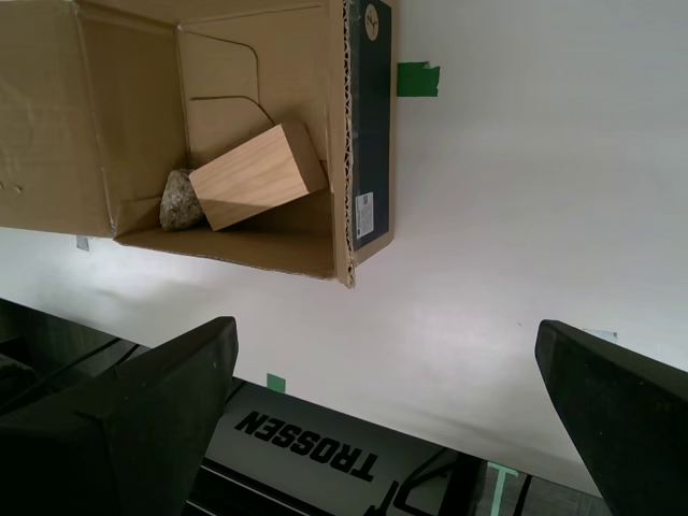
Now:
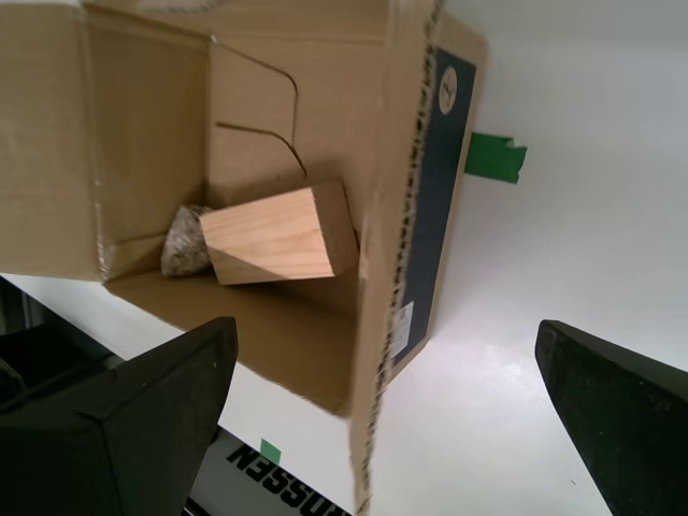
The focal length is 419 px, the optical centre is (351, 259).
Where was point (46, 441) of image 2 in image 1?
on the gripper
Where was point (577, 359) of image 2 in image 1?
on the gripper
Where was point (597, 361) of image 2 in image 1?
on the gripper
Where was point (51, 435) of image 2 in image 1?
on the gripper
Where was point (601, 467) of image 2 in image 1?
on the gripper
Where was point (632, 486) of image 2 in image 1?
on the gripper
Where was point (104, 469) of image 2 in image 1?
on the gripper
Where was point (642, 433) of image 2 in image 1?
on the gripper
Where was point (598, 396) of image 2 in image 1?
on the gripper
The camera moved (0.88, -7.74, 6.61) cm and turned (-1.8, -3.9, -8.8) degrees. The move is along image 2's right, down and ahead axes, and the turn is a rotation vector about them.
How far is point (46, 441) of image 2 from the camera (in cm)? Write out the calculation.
Match in image 1: it moves with the camera, so can't triangulate
Estimated depth ~ 4.8 cm
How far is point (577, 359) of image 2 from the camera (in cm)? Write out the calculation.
Match in image 1: it moves with the camera, so can't triangulate
Estimated depth ~ 8.8 cm
